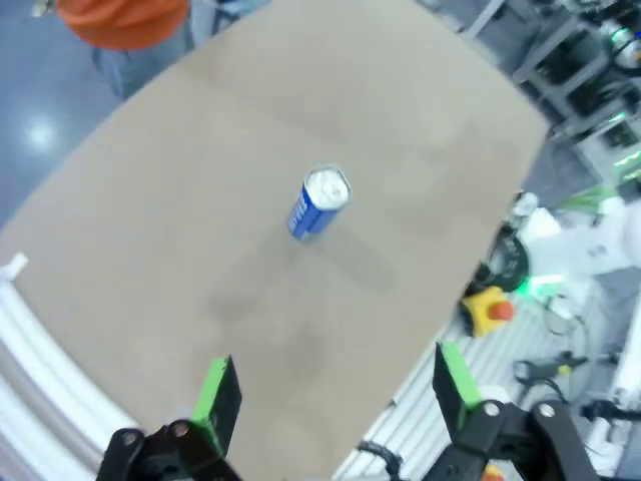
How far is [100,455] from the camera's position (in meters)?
0.358

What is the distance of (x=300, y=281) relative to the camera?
0.482 metres

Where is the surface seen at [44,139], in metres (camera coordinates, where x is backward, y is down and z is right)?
(-1.215, -0.538, -1.277)

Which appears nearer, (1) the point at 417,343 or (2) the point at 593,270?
(1) the point at 417,343

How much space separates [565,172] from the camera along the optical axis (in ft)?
6.719

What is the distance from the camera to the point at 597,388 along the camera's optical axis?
0.728 m

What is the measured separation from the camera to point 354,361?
0.477 m

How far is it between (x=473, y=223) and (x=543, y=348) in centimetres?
39.8

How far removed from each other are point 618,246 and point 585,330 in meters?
0.360

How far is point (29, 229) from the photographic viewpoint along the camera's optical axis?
15.55 inches

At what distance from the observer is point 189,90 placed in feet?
1.629

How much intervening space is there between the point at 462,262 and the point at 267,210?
0.312 metres

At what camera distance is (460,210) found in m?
0.571

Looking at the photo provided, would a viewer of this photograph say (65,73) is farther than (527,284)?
Yes

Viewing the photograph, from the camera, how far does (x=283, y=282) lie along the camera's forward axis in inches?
18.75

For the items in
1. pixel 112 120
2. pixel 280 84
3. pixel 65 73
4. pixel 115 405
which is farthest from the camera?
pixel 65 73

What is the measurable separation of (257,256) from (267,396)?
0.605 ft

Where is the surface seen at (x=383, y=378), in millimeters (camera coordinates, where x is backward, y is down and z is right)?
(-482, 166, 77)

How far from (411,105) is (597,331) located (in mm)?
771

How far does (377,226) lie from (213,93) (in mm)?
327

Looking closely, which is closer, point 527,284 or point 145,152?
point 145,152

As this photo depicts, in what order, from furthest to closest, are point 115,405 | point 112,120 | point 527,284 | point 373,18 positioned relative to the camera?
point 527,284 → point 373,18 → point 112,120 → point 115,405

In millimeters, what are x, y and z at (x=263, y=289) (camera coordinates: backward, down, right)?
(-467, 39, -84)
